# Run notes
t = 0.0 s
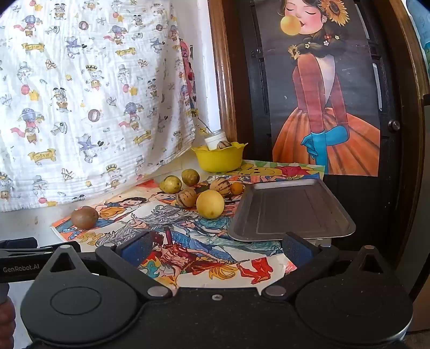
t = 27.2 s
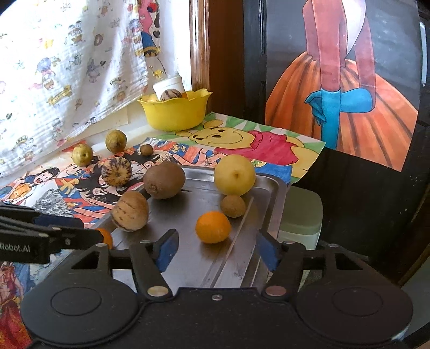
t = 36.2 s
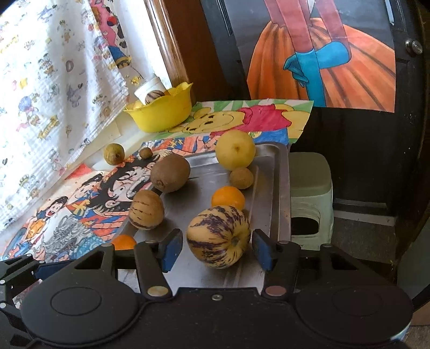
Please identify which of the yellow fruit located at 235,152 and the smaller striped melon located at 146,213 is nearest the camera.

The smaller striped melon.

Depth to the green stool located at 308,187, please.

58.8 cm.

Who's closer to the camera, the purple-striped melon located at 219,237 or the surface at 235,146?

The purple-striped melon located at 219,237.

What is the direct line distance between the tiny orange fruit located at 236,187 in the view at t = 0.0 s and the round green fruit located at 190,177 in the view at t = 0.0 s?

16.8 cm.

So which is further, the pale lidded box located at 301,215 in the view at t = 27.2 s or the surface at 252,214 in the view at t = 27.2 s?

The pale lidded box located at 301,215 in the view at t = 27.2 s.

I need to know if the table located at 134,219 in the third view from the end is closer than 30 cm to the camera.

Nope.

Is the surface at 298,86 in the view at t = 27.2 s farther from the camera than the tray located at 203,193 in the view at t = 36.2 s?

Yep.

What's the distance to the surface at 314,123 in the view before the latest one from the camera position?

64.9 cm.

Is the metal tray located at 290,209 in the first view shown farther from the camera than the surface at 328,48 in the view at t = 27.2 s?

Nope.

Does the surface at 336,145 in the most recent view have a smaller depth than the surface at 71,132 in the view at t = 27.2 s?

Nope.

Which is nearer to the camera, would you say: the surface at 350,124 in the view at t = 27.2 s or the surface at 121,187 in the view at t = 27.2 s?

The surface at 121,187 in the view at t = 27.2 s.

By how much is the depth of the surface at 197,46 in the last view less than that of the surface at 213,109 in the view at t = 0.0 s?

28.9 cm.

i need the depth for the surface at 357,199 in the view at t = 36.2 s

79.2 cm.

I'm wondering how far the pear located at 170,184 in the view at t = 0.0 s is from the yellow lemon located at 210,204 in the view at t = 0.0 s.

21.0 cm.

